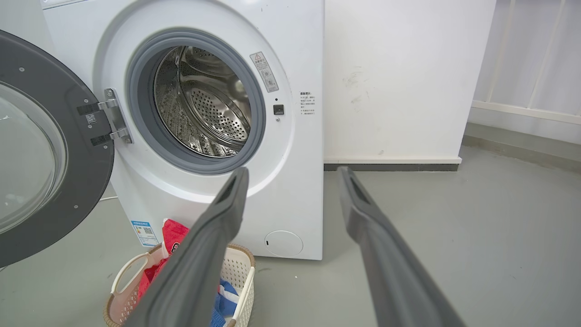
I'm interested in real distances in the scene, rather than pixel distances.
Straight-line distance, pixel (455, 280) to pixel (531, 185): 74.5 cm.
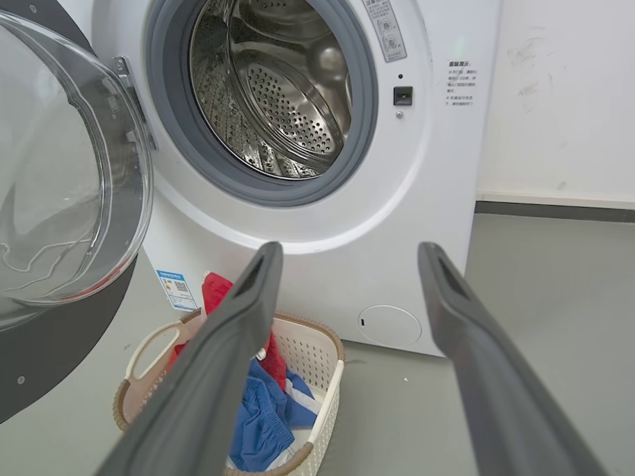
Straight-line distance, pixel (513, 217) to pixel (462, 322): 109.8 cm.
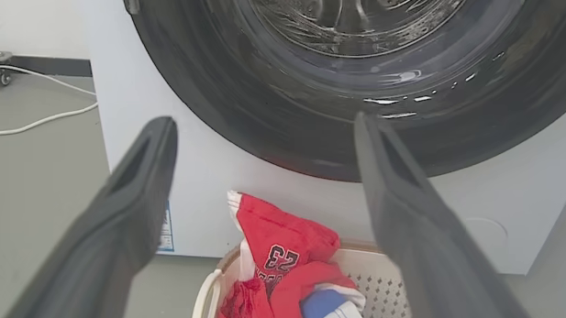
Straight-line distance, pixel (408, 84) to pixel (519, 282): 41.2 cm.
